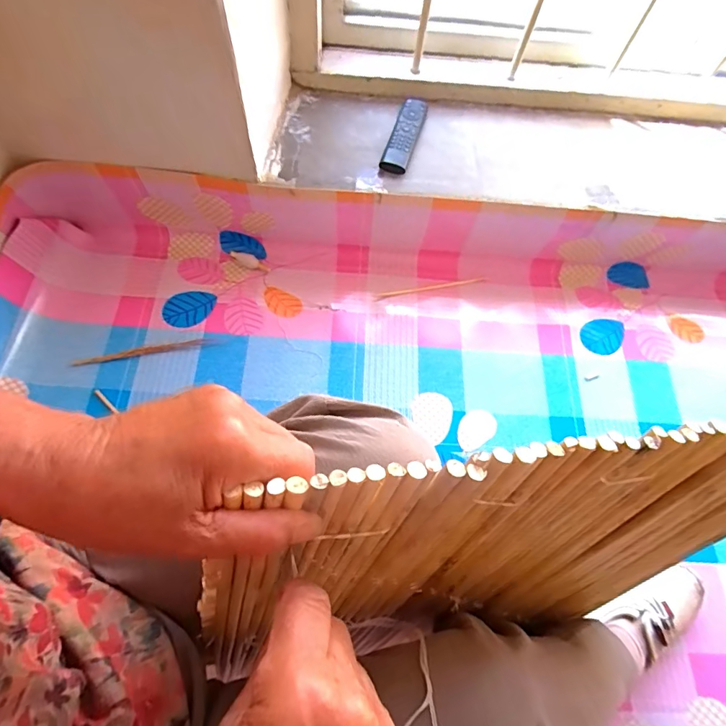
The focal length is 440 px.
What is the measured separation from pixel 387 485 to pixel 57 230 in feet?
2.674

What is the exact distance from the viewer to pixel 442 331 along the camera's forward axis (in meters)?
0.754

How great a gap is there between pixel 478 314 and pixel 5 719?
28.64 inches

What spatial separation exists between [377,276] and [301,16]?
40.3 cm

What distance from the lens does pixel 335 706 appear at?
0.490ft

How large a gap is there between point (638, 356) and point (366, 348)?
47.4 cm

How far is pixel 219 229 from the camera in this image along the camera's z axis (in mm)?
767

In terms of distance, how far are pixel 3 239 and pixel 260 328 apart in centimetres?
39.3

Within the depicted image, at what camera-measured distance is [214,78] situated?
1.741 ft

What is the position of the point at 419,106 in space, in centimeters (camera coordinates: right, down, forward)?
(9.4, -42.6, 72.5)

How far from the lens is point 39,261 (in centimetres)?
69.7

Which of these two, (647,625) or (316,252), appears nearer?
(647,625)

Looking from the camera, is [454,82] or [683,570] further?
[454,82]

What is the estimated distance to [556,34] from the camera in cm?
67.7

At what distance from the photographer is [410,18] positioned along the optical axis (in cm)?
75.5

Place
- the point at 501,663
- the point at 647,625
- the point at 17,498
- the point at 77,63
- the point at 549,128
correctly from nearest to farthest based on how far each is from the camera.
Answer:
the point at 17,498 < the point at 501,663 < the point at 647,625 < the point at 77,63 < the point at 549,128

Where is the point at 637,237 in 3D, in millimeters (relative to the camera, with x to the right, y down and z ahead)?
(453, -208, 720)

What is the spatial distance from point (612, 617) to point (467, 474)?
486mm

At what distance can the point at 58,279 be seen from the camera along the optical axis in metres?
0.712

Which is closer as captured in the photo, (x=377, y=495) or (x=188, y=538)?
(x=188, y=538)

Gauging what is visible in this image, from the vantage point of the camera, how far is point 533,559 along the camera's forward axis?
1.118 ft

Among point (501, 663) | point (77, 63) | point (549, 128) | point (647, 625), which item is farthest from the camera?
point (549, 128)

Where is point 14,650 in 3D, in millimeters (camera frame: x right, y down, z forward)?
(-171, 141, 214)
